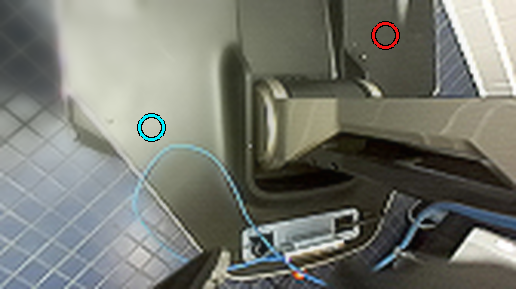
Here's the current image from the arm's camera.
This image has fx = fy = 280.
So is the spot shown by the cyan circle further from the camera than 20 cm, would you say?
yes
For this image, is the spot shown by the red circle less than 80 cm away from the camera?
yes
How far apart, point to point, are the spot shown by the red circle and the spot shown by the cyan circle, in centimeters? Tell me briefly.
The distance is about 42.7 cm.
